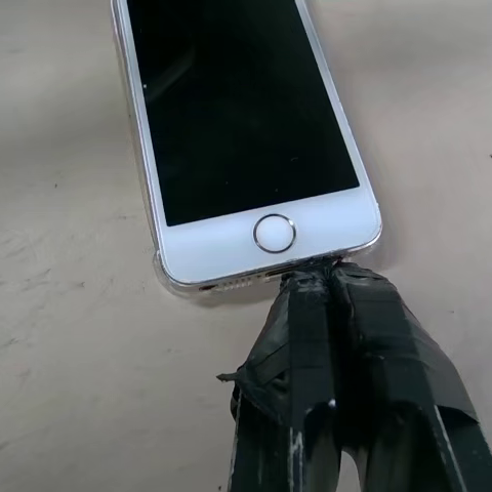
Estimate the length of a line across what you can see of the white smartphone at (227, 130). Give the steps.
Actual size ≈ 5.9 cm
Opposite edges: (136, 149), (341, 107)
Size in the image = √((341 − 136)² + (149 − 107)²) = 209 px
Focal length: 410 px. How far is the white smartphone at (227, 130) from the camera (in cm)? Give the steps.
Distance = focal length × actual size ÷ size in the image = 410 × 5.9 ÷ 209 = 11.6 cm
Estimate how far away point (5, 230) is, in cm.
11.0
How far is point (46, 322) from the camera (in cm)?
10.4
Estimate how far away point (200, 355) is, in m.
0.102
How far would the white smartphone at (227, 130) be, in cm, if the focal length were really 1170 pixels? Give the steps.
Distance = focal length × actual size ÷ size in the image = 1170 × 5.9 ÷ 209 = 33.0 cm
